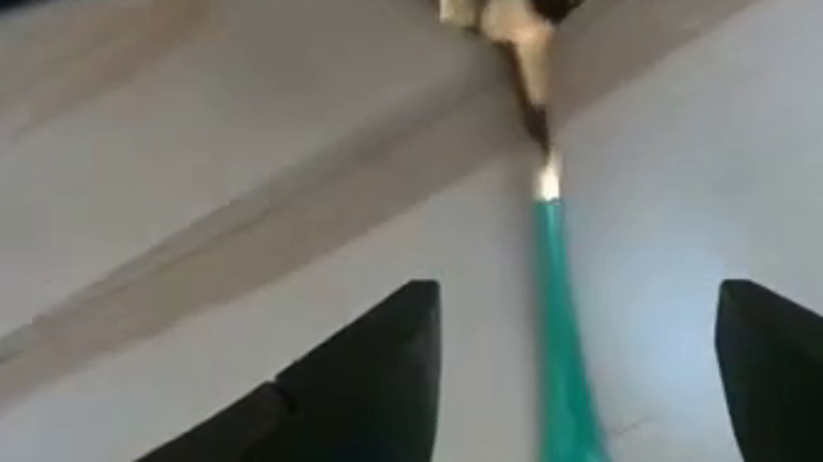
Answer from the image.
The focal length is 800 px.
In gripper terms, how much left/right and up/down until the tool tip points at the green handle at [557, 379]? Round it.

0 cm to the left, 3 cm down

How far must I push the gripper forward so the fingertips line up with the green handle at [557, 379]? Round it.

4 cm

